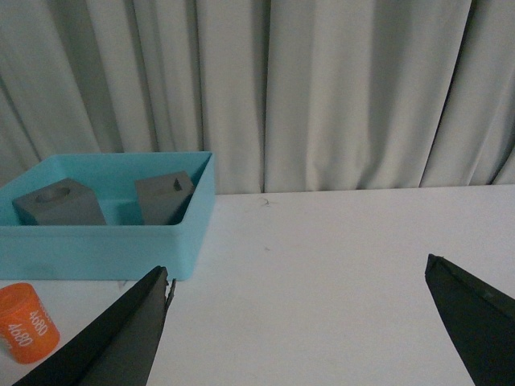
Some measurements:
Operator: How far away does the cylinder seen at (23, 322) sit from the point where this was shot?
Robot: 32.6 centimeters
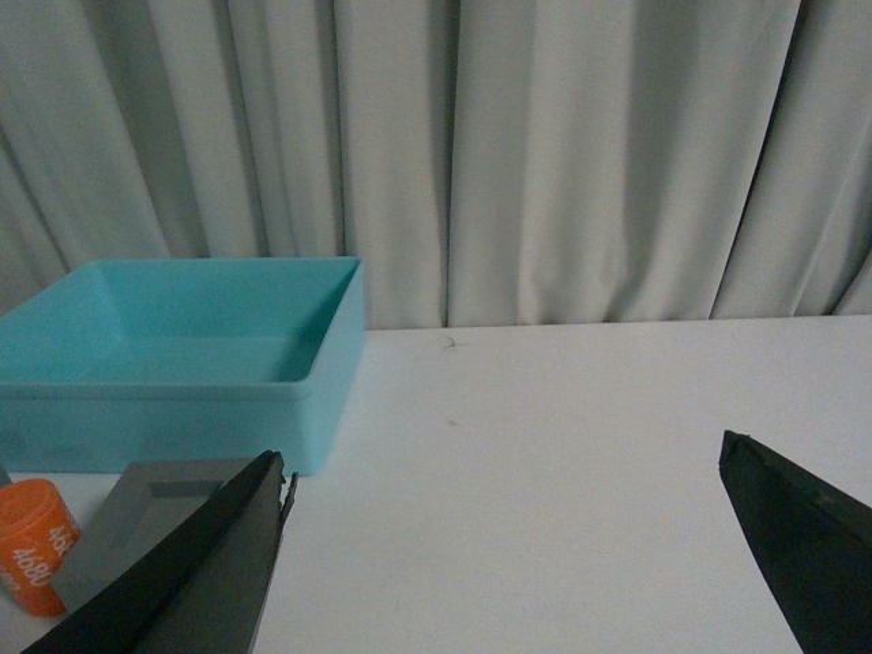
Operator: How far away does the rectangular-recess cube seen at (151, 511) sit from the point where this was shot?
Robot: 34.2 centimeters
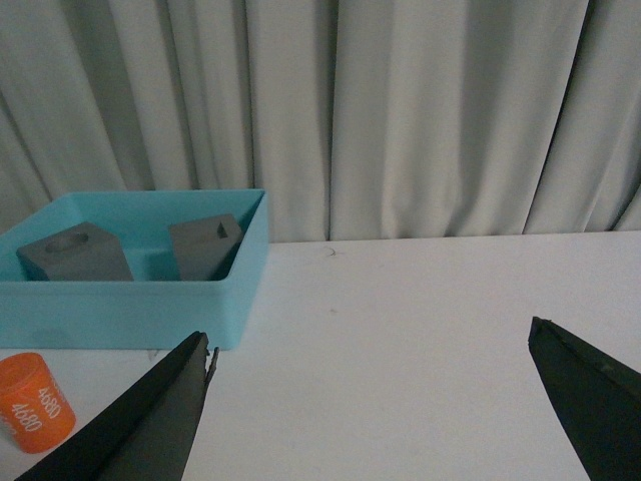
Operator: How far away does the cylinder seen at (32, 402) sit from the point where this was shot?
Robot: 32.8 centimeters
